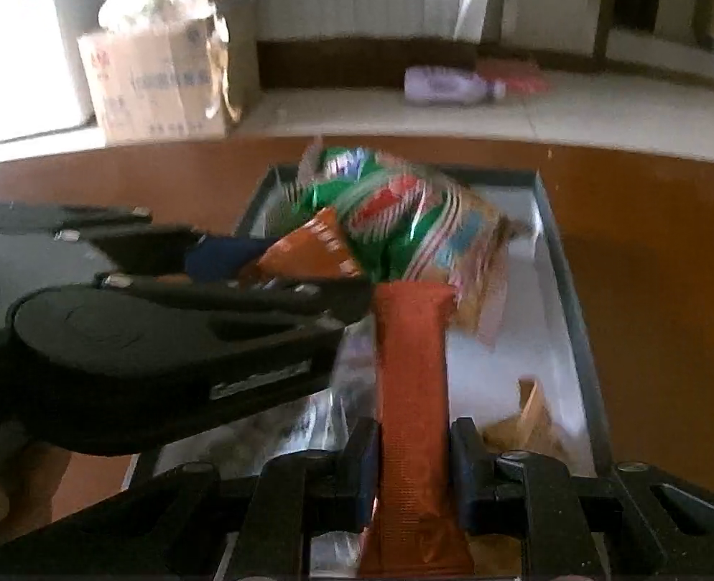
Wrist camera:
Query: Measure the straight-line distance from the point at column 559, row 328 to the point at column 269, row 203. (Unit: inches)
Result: I get 7.3 inches.
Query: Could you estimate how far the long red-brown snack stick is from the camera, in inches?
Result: Its depth is about 5.5 inches.
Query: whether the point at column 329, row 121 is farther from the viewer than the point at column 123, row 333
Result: yes
